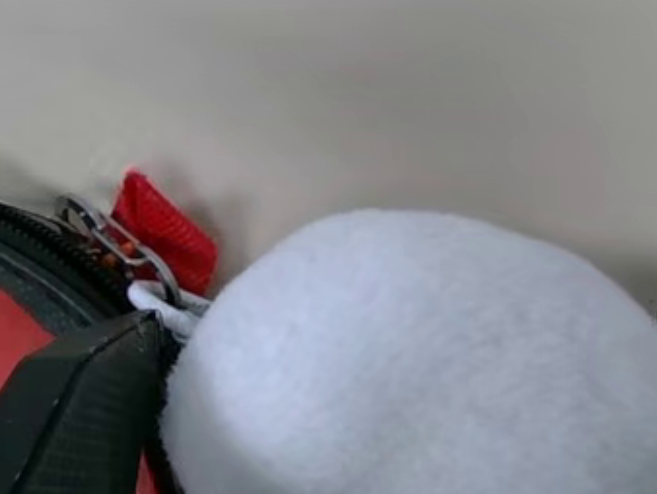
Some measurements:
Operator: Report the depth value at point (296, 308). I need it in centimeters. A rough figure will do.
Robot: About 9 cm from the camera.
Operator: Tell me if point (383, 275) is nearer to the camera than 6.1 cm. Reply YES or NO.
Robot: NO.
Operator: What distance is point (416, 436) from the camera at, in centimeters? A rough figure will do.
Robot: Somewhere near 8 cm.
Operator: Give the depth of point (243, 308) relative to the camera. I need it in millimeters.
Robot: Somewhere near 90 mm.
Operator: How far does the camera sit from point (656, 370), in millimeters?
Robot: Maybe 75 mm.
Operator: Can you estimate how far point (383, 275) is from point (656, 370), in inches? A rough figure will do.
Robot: It's about 1 in.
